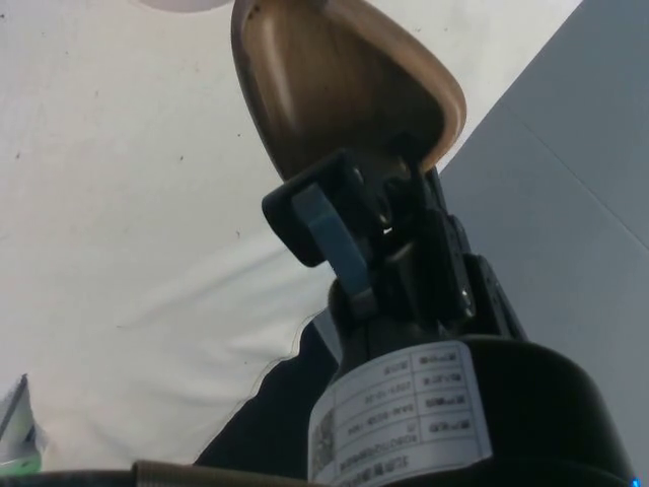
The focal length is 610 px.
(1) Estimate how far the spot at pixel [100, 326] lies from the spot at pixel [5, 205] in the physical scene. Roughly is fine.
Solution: approx. 22 centimeters
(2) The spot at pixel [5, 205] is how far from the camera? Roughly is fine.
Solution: approx. 46 centimeters
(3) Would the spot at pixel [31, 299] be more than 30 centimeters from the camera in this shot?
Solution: yes
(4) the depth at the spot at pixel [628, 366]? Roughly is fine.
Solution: approx. 123 centimeters
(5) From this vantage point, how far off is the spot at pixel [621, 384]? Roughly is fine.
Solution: approx. 125 centimeters
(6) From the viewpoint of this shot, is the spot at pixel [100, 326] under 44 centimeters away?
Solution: no
